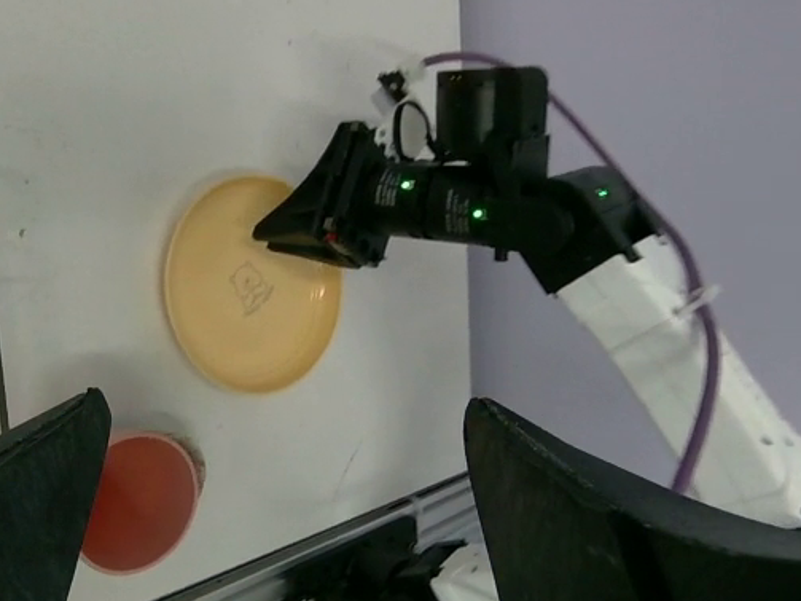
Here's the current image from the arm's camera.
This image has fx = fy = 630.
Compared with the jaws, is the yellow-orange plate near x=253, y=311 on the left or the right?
left
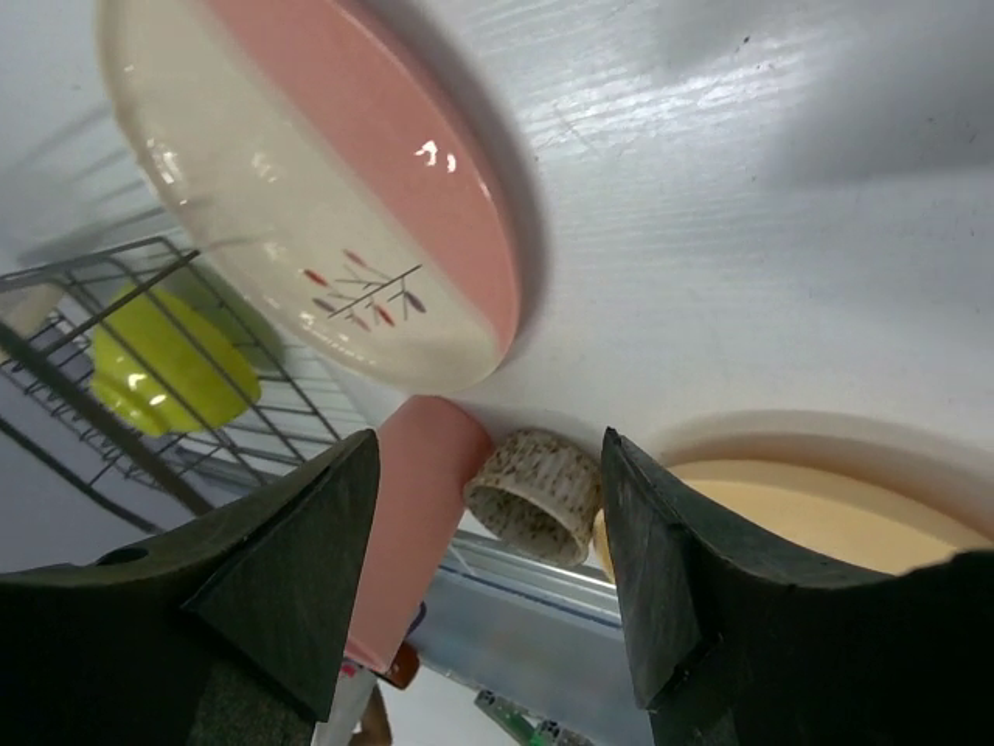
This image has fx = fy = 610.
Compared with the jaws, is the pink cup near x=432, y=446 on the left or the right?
left
